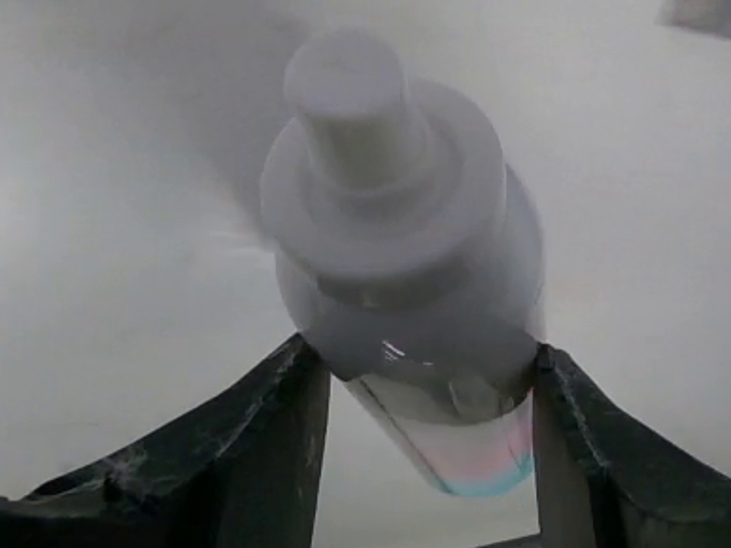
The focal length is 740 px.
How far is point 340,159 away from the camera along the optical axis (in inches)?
3.52

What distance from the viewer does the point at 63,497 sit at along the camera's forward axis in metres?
0.072

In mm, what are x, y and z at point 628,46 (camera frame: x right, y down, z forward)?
(99, -86, 269)

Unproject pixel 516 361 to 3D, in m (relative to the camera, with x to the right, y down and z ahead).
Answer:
(0.026, 0.015, 0.127)

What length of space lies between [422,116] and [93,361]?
0.181 metres

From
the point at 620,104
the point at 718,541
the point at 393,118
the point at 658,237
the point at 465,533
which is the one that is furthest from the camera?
the point at 465,533

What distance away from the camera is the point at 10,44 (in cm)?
19.2

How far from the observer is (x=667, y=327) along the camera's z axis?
14.50 inches

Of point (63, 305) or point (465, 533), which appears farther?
point (465, 533)

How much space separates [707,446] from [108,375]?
370 millimetres

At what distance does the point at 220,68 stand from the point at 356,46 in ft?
0.451

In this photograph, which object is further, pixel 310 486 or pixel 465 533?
pixel 465 533

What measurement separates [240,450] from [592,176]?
0.778ft

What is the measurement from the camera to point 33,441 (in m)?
0.248

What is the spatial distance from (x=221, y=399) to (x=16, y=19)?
0.420 ft

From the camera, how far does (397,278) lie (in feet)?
0.317

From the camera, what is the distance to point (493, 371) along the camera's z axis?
122 millimetres

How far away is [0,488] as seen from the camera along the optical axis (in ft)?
0.825

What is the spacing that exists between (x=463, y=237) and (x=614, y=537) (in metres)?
0.042

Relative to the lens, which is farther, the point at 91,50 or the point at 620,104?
the point at 620,104

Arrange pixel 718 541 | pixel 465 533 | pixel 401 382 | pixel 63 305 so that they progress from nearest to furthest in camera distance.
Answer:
pixel 718 541, pixel 401 382, pixel 63 305, pixel 465 533

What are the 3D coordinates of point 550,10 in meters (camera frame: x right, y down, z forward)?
(0.063, -0.090, 0.248)

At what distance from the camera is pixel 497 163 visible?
0.328 feet
